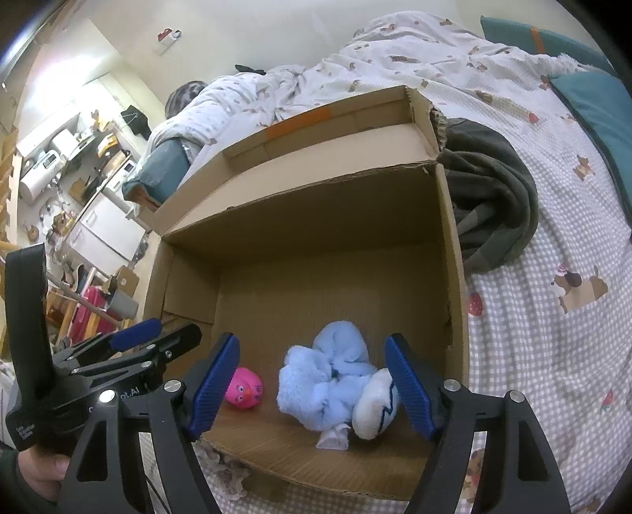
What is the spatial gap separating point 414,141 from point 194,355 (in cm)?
32.2

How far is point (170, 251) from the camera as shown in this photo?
0.813 feet

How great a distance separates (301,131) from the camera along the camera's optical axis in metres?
0.287

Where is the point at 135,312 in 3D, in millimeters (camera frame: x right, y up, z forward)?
(-1373, -294, 1481)

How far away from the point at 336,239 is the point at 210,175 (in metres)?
0.228

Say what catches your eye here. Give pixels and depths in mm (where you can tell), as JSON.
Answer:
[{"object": "checked sheet", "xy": [553, 336]}, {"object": "pink rubber duck", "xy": [244, 388], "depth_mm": 211}, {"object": "dark grey blanket", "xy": [490, 202], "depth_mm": 182}, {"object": "open cardboard box", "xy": [450, 253], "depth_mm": 112}, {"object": "light blue plush toy", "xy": [336, 376], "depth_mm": 174}]

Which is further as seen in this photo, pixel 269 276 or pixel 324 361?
pixel 269 276

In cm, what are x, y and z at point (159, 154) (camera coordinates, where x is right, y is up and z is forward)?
(-40.0, 31.1, 47.9)

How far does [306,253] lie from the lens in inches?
10.18

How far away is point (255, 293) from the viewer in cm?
28.1

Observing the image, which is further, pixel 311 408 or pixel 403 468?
pixel 311 408

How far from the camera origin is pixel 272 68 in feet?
3.438

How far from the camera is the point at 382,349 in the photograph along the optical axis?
0.195 meters

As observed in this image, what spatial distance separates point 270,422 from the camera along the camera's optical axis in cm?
20.6

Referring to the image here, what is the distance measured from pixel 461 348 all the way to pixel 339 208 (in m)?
0.125

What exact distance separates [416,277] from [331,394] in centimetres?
12.2

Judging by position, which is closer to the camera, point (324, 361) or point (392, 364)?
point (392, 364)

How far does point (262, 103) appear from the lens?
0.790 m
